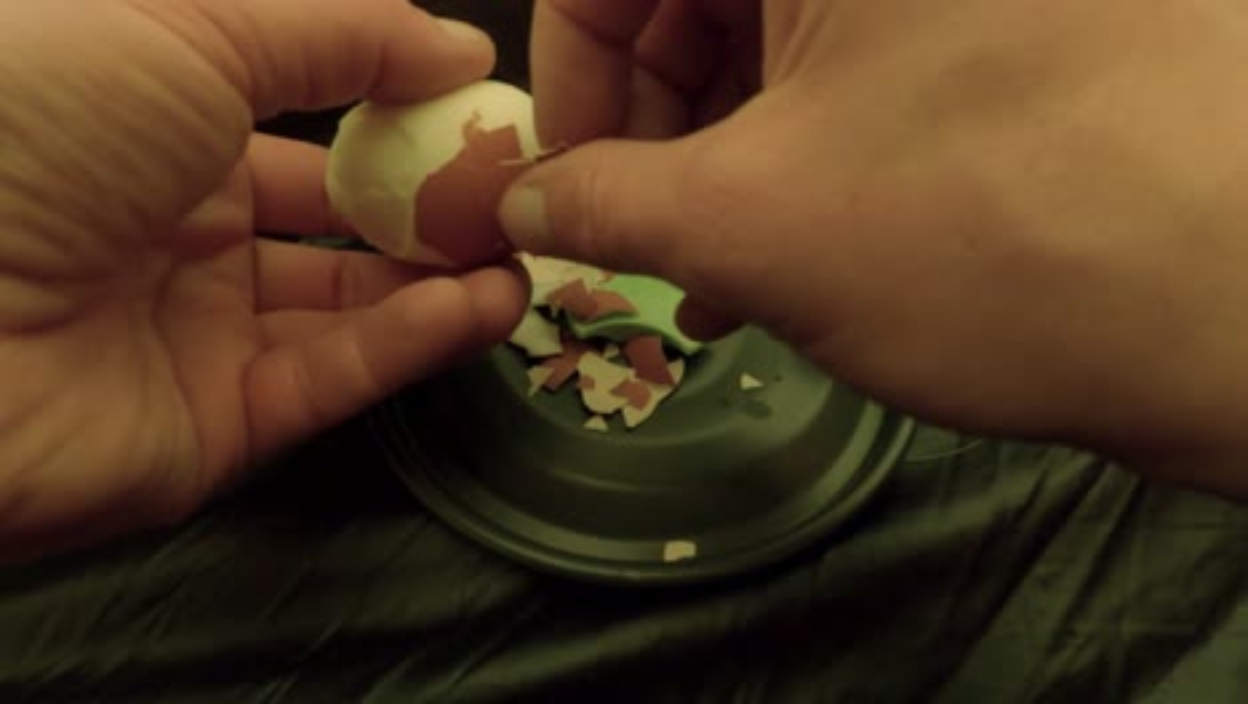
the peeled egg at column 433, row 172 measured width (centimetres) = 4.5
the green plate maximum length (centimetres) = 14.5
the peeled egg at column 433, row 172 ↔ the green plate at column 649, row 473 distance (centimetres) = 11.4
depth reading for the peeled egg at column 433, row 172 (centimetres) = 48.2
